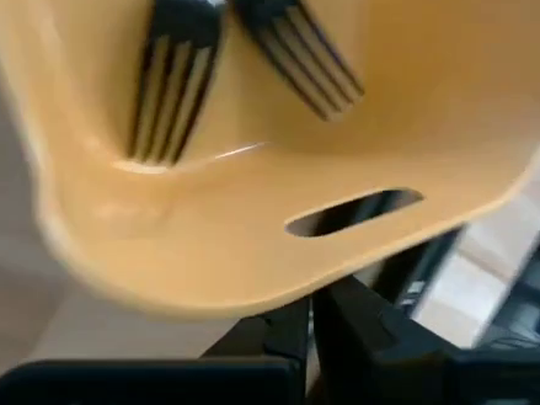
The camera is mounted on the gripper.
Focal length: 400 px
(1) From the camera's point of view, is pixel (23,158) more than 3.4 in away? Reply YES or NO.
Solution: YES
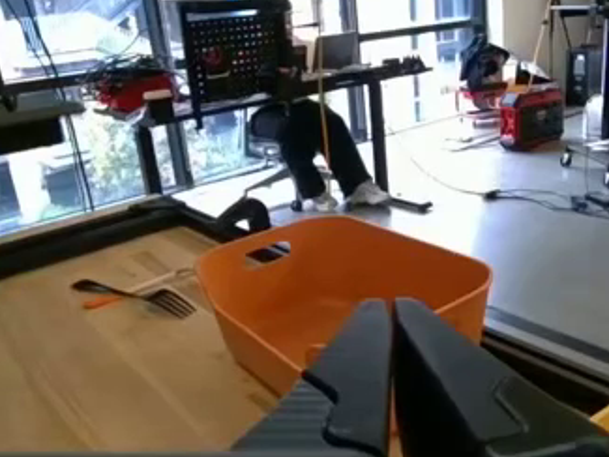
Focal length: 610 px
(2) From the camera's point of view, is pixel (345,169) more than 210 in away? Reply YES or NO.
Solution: NO
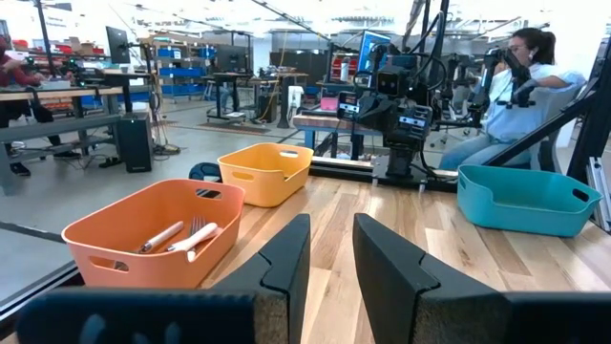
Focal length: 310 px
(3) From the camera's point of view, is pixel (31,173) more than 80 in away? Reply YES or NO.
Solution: YES
